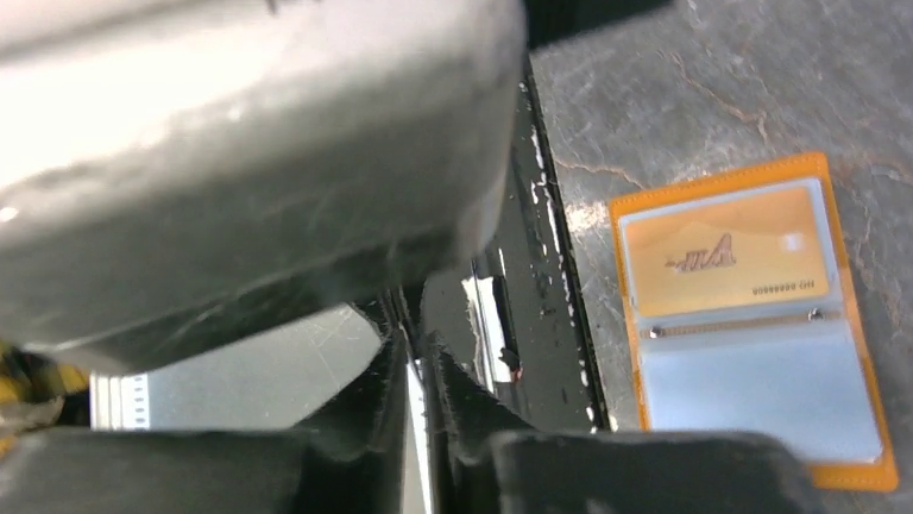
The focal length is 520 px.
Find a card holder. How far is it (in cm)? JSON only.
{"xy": [736, 284], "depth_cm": 26.0}
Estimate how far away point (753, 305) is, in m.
0.255
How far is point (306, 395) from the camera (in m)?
0.428
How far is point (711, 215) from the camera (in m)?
0.268
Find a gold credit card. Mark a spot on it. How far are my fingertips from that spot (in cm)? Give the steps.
Where the fingertips would meet: at (415, 339), depth ≈ 15.0 cm
Gold credit card: at (725, 255), depth ≈ 26.3 cm
Ahead = object depth - fingertip depth = 26.3 - 15.0 = 11.3 cm
Right of the fingertips ≈ 15.9 cm
Down from the fingertips ≈ -3.0 cm
Total distance = sqrt(ahead^2 + right^2 + down^2) = sqrt(11.3^2 + 15.9^2 + (-3.0)^2) = 19.7 cm
